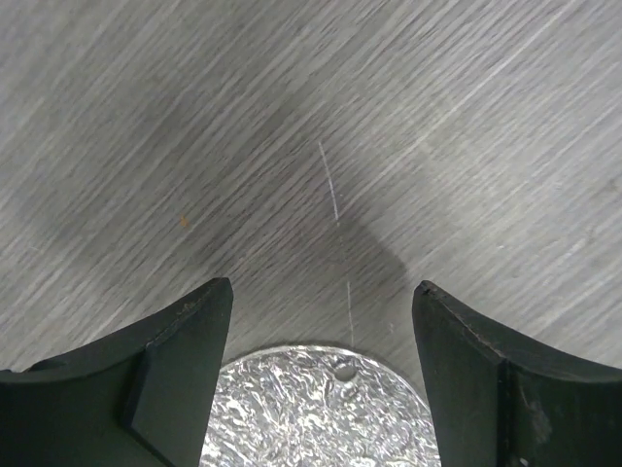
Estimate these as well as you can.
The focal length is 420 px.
Distance from camera to the surface at column 49, row 42 minus distance to the surface at column 546, row 427: what is it, in cm? Digits only.
Answer: 8.0
I'd like the distance from the camera to the surface at column 499, row 204. Give it in cm. Digits only.
Answer: 15.2
In this picture, how far from the camera is the surface at column 316, row 34, in cm? Digits only.
Answer: 13.8
is the surface at column 279, row 322 further away than 10 cm from cam
Return a boolean.
Answer: true
How far from the camera would you say the surface at column 248, row 21 is, in cm? Digits only.
Answer: 13.7
Between the surface at column 279, row 322 and the surface at column 46, row 87, what's the distance, in cm? Digits only.
Answer: 11.4
the depth at the surface at column 46, row 87, in cm? Digits only.
Answer: 14.2
